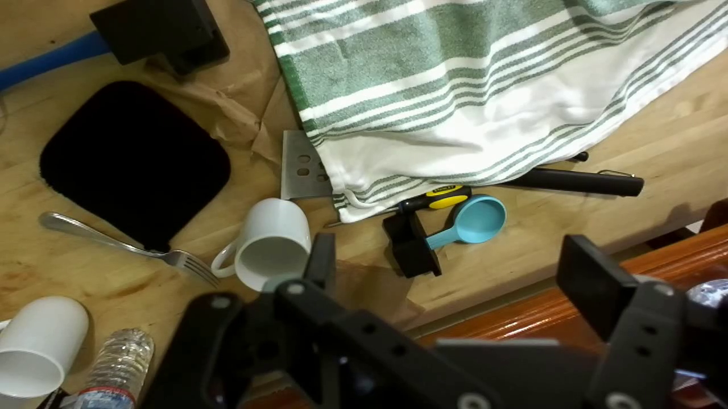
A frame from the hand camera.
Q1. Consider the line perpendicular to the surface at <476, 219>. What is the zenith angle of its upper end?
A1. approximately 3°

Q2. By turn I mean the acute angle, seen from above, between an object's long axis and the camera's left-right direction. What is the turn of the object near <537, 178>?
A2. approximately 6°

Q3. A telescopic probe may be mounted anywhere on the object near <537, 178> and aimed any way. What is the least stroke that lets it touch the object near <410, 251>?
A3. approximately 12 centimeters

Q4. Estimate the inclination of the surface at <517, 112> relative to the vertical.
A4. approximately 87°

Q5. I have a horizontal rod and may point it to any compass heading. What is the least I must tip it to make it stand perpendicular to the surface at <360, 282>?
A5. approximately 88°

